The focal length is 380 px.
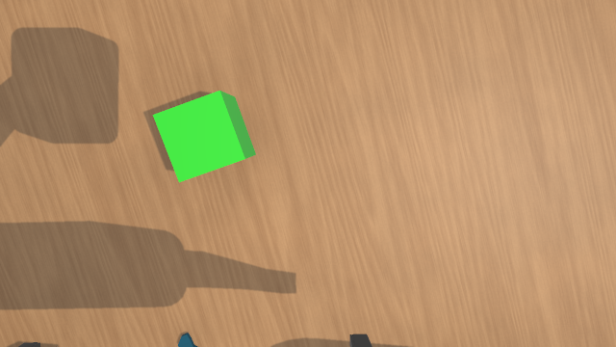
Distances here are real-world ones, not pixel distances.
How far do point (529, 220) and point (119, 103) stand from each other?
17.8cm

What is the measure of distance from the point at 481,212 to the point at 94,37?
175 millimetres

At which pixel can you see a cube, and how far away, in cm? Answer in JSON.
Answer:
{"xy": [204, 135], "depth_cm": 13.3}

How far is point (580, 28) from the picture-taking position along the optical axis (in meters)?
0.151

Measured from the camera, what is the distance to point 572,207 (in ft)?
0.522

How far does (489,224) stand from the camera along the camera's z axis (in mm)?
160

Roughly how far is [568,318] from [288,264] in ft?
0.404

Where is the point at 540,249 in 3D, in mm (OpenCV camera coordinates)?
(99, 32, 161)

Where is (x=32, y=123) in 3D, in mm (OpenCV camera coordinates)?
(-115, -21, 159)

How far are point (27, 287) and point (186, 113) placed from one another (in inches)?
4.44

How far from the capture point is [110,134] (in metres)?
0.159

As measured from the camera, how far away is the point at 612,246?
0.161m

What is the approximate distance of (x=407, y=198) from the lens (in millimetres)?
160

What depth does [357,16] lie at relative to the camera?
152 millimetres

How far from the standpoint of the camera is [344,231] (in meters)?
0.162
